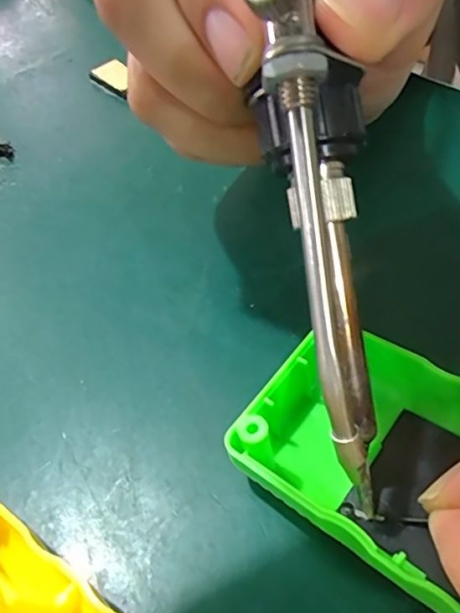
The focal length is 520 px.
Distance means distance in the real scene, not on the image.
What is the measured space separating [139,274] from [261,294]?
1.58 inches

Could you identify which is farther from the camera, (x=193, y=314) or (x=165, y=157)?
(x=165, y=157)

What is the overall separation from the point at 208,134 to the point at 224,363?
6.0 centimetres

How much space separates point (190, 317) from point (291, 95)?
0.082 metres

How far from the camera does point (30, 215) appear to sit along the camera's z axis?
0.627 feet

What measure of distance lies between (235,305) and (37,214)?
0.290ft

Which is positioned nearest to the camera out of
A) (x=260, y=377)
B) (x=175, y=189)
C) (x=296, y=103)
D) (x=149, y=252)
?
(x=296, y=103)

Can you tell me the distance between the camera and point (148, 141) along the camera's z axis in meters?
0.213

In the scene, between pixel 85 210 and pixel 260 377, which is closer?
pixel 260 377

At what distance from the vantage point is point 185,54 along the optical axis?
0.100 m

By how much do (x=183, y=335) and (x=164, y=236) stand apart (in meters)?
0.044

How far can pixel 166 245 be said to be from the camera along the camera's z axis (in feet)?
0.571

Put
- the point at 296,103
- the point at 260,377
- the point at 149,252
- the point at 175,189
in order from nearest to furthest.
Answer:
the point at 296,103 → the point at 260,377 → the point at 149,252 → the point at 175,189

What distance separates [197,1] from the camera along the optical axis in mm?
92

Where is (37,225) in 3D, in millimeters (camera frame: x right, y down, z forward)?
(-70, -29, 186)

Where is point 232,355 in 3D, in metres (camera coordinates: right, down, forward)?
(0.001, 0.013, 0.143)

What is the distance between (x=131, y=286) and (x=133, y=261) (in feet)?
0.039

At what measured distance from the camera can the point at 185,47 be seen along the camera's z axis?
0.326 feet

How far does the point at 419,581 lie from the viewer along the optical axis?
86 millimetres

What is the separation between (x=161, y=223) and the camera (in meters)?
0.182

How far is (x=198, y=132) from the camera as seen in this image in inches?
4.57

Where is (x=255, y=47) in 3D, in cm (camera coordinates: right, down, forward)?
(0.4, -4.5, 9.0)

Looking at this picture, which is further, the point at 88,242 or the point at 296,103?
the point at 88,242
